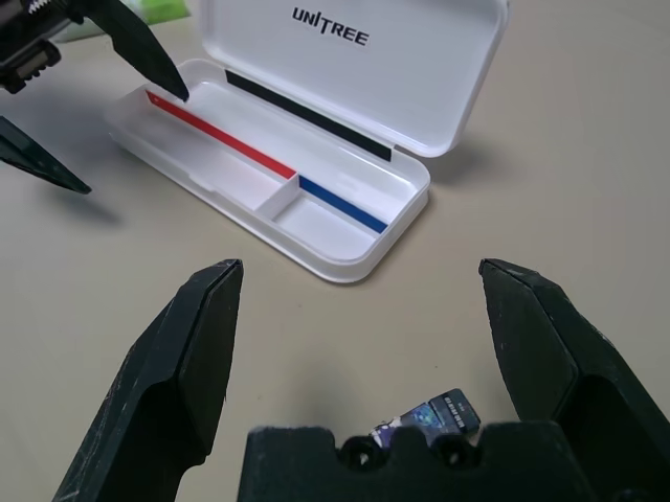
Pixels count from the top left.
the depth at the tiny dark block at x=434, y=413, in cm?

It's roughly 15.9 centimeters from the lens.

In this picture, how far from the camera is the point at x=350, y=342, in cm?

It's about 17.9 centimeters away.

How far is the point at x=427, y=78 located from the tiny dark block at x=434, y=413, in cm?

~17.0 centimeters

